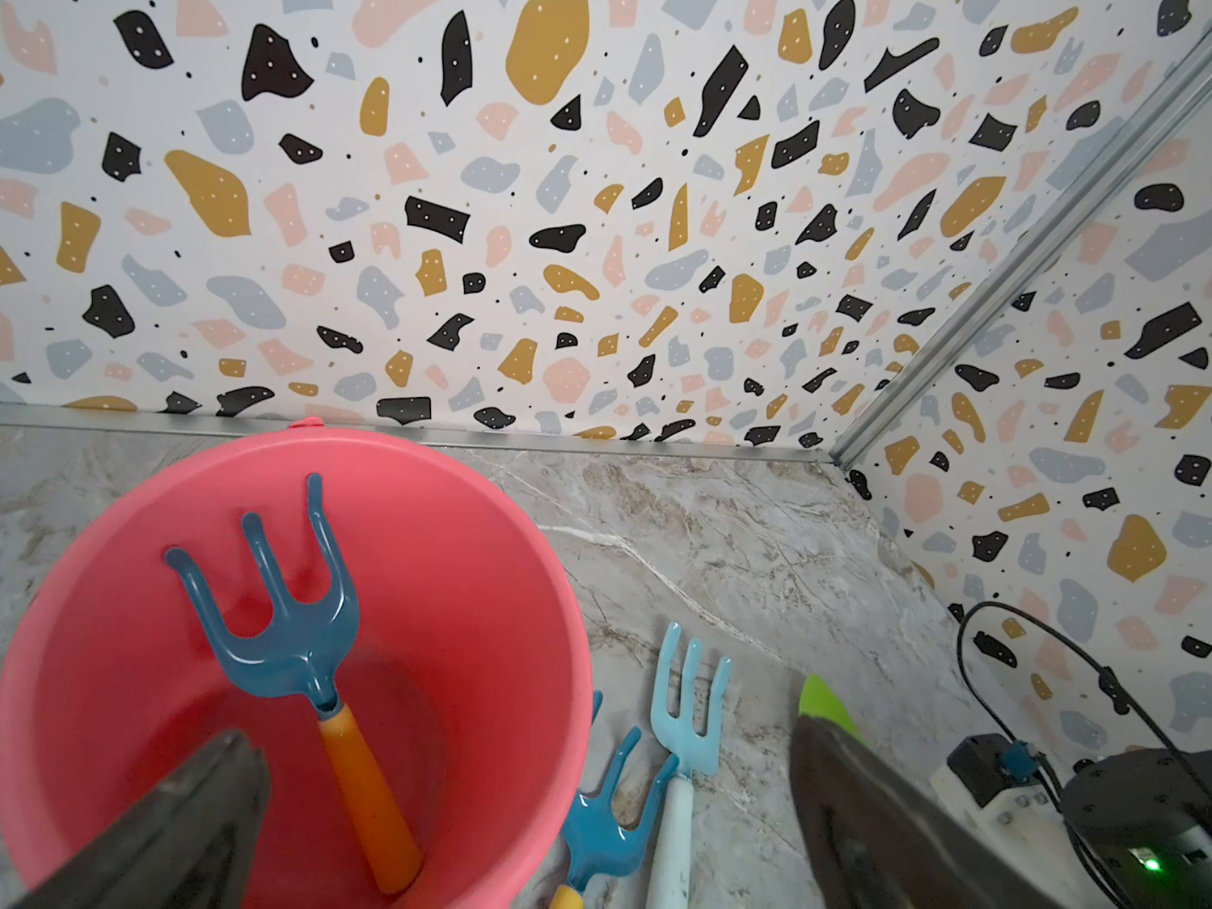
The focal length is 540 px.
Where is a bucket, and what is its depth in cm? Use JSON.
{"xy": [465, 674], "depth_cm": 33.4}
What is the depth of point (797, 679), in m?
0.497
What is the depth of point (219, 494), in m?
0.250
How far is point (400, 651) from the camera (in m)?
0.369
